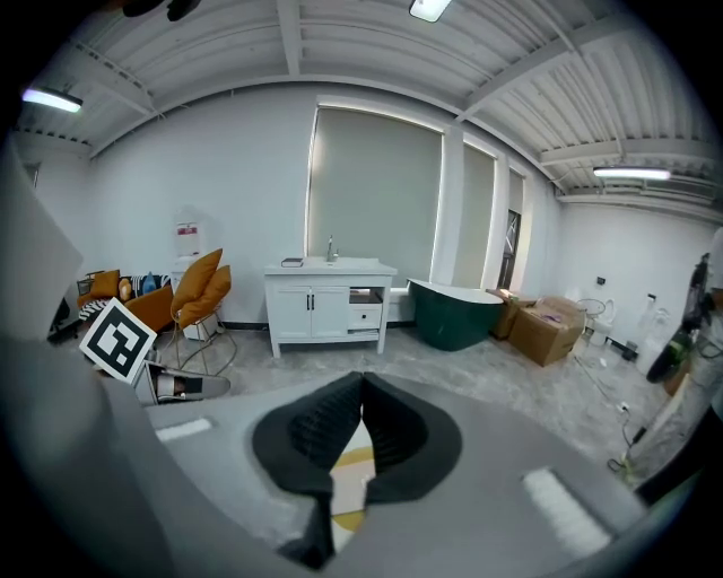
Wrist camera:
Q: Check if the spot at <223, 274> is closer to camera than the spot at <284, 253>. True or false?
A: True
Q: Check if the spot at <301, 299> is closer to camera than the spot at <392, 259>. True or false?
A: True
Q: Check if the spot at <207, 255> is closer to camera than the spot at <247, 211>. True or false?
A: True
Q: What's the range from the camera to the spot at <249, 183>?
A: Around 1.20 m
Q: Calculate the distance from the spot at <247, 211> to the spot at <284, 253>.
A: Around 0.51 m
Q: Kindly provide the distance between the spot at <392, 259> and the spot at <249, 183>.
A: Around 1.56 m
